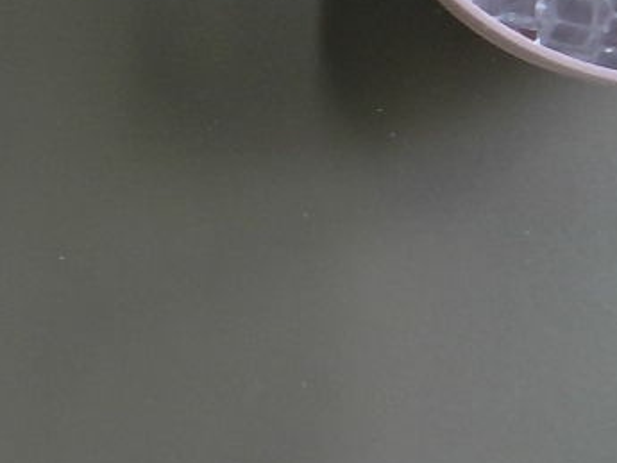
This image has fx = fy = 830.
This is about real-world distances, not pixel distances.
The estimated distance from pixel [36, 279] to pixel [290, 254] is 10.9 centimetres.
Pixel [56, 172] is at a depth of 35.0 centimetres.
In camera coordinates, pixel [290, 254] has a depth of 34.4 centimetres.
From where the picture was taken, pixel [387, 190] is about 34.2 centimetres away.
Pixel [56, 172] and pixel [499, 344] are 19.8 centimetres apart.
